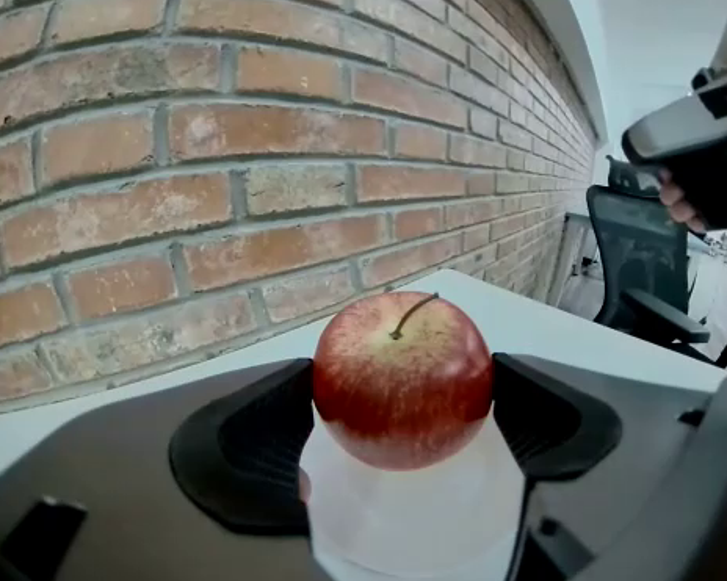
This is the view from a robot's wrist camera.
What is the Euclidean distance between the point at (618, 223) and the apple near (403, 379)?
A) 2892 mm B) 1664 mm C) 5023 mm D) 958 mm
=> D)
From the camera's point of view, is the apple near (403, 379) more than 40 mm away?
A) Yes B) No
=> A)
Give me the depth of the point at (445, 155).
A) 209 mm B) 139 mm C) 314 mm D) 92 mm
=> C)
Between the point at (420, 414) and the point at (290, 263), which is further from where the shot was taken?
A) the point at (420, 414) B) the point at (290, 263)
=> B)
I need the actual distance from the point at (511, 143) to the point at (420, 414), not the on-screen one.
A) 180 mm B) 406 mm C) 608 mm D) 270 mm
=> C)
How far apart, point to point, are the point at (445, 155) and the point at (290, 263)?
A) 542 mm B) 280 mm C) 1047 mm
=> B)
